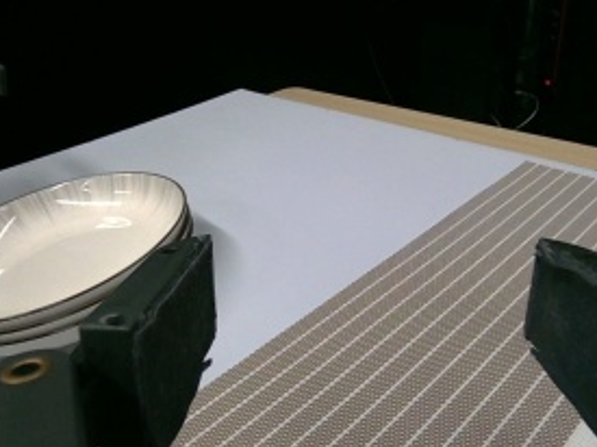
Question: Looking at this photo, would you say the placemat at 474,296 is nearer to the camera than point 90,359?
Answer: no

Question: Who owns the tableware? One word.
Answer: Unknown

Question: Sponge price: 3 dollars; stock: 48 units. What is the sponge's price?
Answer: 3 dollars

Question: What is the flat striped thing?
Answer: A woven placemat

Question: Let me check the distance from point 391,369 to the placemat at 474,296. Answer in inches.
Answer: 3 inches

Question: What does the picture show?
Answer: A robot gripper's dark fingers are over a white table with stacked cream dishes on the left and a striped brown placemat on the right.

